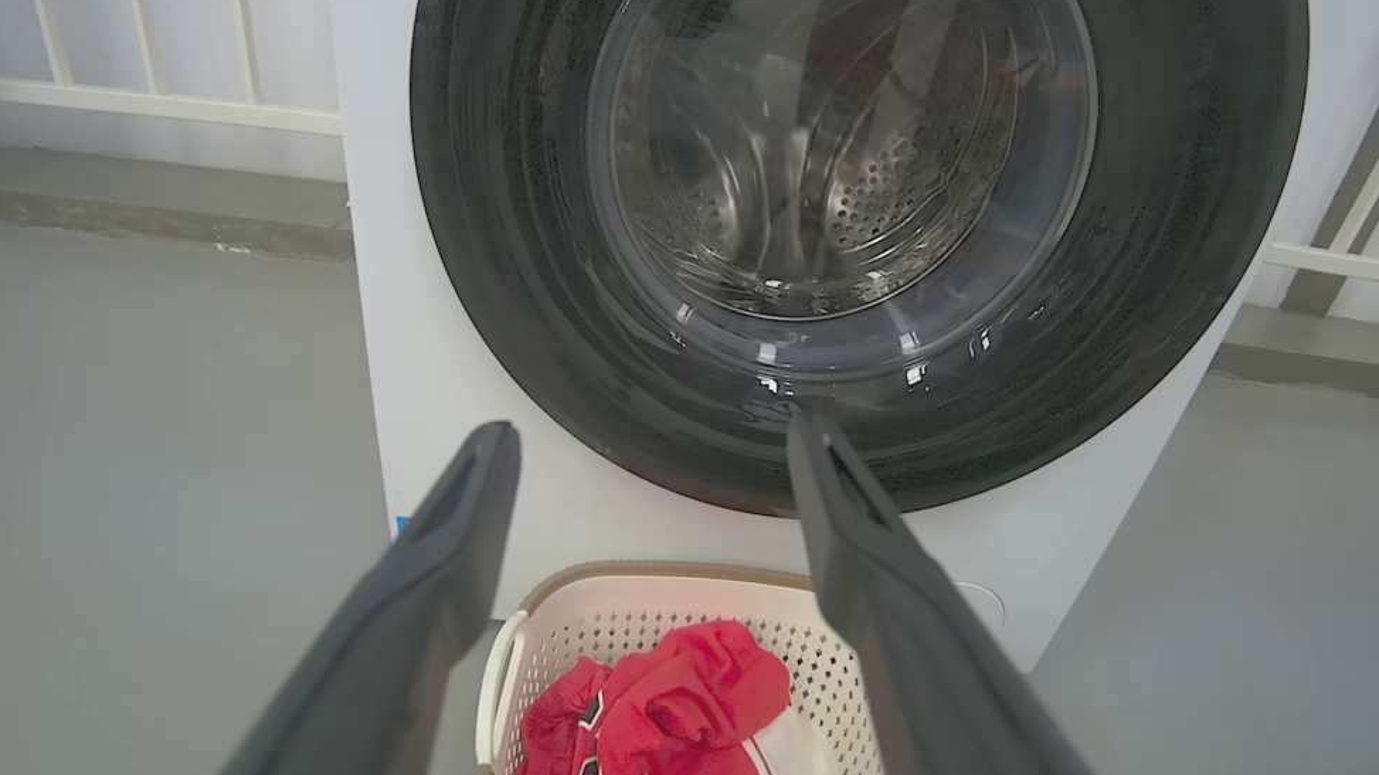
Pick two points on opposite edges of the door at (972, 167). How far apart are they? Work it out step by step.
Physical size ≈ 46.4 cm
Edge pixels: (417, 167), (1287, 167)
Size in the image = 1287 - 417 = 870 px
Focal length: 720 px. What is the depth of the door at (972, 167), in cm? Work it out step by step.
Distance = focal length × physical size / size in the image = 720 × 46.4 / 870 = 38.4 cm
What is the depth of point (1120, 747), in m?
0.600
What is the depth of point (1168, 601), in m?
0.754
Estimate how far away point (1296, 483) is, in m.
0.965
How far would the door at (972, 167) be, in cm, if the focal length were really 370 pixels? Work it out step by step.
Distance = focal length × physical size / size in the image = 370 × 46.4 / 870 = 19.7 cm
